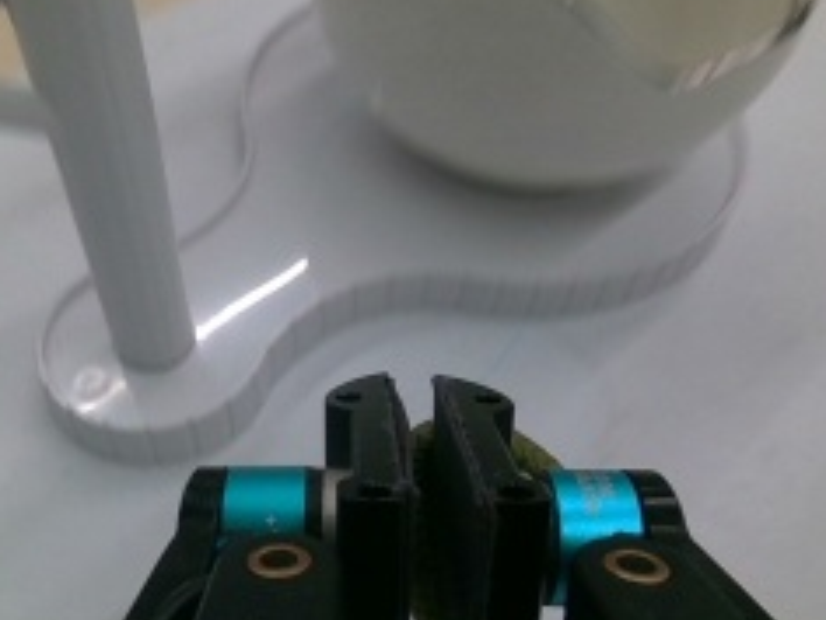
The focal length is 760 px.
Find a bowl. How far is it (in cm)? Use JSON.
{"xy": [575, 75], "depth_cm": 16.9}
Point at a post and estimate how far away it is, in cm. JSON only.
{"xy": [106, 180], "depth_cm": 14.2}
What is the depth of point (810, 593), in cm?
17.6
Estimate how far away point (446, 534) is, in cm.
9.1
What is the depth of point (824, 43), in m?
0.31
